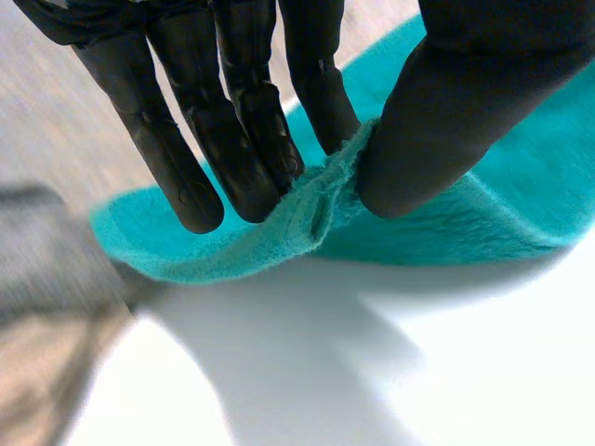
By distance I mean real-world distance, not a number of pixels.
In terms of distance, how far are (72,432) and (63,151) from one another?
17.06 inches

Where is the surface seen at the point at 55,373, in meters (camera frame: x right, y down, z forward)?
(-0.144, 0.087, 0.214)

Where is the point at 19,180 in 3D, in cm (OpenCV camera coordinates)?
(-38.7, -6.3, 50.2)

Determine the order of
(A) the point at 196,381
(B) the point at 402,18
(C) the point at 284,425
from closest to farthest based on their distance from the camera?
(C) the point at 284,425
(A) the point at 196,381
(B) the point at 402,18

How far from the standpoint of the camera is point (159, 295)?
284mm

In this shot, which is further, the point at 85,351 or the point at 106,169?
the point at 106,169

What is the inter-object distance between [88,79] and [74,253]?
1.159ft

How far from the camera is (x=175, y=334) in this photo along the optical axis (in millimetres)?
242

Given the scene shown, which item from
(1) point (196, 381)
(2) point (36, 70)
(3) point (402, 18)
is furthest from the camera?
(3) point (402, 18)

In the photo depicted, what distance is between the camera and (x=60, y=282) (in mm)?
246

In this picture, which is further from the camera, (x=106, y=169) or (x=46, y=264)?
(x=106, y=169)

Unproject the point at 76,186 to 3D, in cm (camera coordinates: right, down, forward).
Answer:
(-32.9, -5.9, 53.7)

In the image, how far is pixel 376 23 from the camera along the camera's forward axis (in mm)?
706

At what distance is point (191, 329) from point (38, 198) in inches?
7.71

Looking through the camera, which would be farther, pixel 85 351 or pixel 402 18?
pixel 402 18

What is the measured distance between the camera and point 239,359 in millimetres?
198

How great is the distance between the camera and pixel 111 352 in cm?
25.6

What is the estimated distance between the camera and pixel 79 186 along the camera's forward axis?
21.21 inches

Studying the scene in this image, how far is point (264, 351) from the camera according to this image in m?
0.195

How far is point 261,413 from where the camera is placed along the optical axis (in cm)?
16.7

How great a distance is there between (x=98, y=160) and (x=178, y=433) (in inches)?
18.91

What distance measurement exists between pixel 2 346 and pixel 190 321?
0.337 feet

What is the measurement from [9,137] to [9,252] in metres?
0.338
